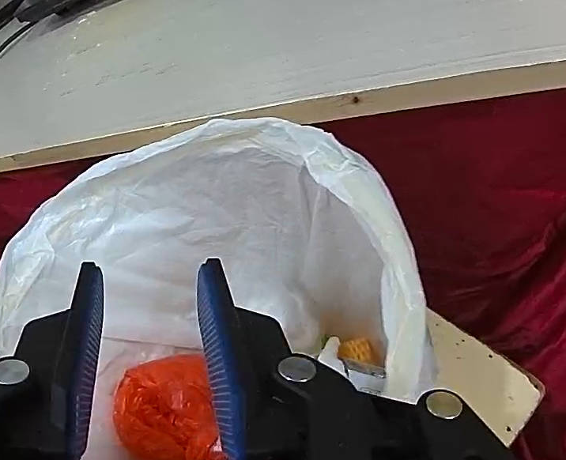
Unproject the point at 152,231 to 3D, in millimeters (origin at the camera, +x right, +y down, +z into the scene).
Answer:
(-87, 2, 321)

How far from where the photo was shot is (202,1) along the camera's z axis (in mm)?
360

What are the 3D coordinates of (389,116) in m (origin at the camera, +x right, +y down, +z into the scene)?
(0.056, -0.055, 0.241)

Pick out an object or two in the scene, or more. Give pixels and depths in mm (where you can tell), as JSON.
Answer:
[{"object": "pale bench", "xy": [381, 14], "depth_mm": 258}, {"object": "crumpled red-orange bag", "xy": [160, 409], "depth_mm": 315}, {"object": "white-lined trash bin", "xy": [341, 228]}]

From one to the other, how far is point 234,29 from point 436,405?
29.2 cm

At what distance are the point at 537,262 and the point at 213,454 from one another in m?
0.471

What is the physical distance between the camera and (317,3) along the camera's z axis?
0.290 m

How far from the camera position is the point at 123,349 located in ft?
1.115

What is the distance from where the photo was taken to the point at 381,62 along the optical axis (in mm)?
237

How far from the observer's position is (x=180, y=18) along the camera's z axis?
35.9cm

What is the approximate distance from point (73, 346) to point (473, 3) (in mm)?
250

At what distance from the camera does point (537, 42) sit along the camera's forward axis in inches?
7.85

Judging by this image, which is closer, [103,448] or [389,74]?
[389,74]

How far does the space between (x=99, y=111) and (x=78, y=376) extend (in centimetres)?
28.7

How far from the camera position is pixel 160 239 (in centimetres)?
32.7

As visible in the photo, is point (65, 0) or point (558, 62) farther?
point (65, 0)

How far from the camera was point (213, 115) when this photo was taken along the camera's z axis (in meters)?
0.269

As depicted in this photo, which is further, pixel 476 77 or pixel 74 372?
pixel 476 77
